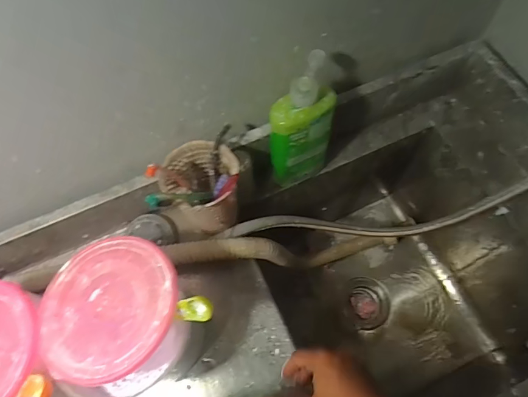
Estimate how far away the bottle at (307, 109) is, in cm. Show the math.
Edges: (313, 49), (287, 186)
Physical size ≈ 20.7 cm
Size in pixels = √((313 − 287)² + (186 − 49)²) = 139 px
Focal length ≈ 390 px
Distance from the camera = focal length × physical size / size in pixels = 390 × 20.7 / 139 = 58.1 cm
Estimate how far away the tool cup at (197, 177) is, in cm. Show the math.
Edges: (198, 139), (198, 236)
Physical size ≈ 14.4 cm
Size in pixels = 236 − 139 = 97 px
Distance from the camera = focal length × physical size / size in pixels = 390 × 14.4 / 97 = 57.9 cm
